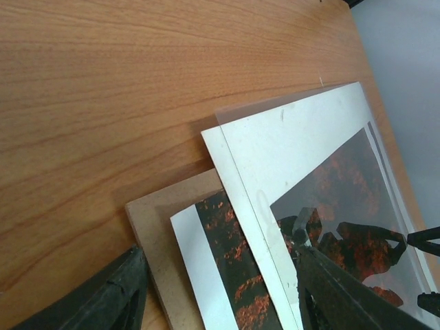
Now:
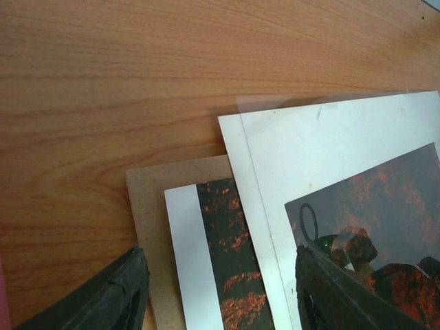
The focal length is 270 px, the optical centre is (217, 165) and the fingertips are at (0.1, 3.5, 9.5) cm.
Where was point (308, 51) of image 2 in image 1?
[219, 59]
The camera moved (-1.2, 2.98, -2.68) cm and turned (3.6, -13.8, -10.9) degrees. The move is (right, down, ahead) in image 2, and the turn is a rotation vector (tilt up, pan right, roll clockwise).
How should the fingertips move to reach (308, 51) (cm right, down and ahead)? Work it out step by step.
Match in image 1: (219, 59)
Lens distortion: small
With the camera's turn undone = (219, 59) rotated by (-3.6, 13.8, 10.9) degrees = (303, 83)
Disparity in y = 83 - 51 = 32 px
Pixels from centre = 83 - 165 = -82 px
Depth = (focal length * move down - pixels from centre * move ahead) / disparity = (270 * 2.98 - (-82) * (-2.68)) / 32 = (804.6 - 219.76) / 32 = 584.84 / 32 = 18.3 cm
Right of the camera = (x - centre x) * depth / focal length = (308 - 217) * 18.3 / 270 = 6.2 cm
Down from the camera = (y - centre y) * depth / focal length = (51 - 165) * 18.3 / 270 = -7.7 cm
From the fingertips = (right, down, depth) - fingertips = (6.2, -7.7, 18.3) - (0.1, 3.5, 9.5) = (6.1, -11.2, 8.8) cm
Between the fingers? no
